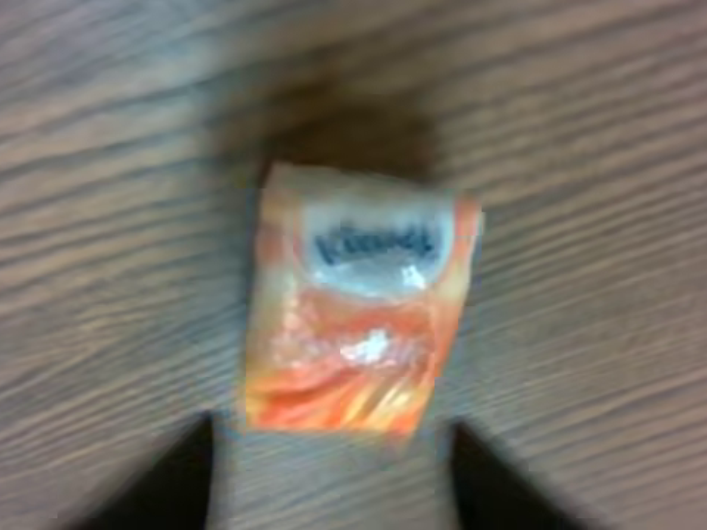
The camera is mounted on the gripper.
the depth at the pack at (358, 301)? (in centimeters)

Around 10.2 cm.

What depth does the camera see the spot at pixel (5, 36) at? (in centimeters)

Around 10.4 cm.

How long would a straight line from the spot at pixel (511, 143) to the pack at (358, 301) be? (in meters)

Around 0.065 m.

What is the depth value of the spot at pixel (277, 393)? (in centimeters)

Around 10.9 cm.

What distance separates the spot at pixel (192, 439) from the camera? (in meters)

Around 0.082 m.

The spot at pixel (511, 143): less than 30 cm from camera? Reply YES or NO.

YES.

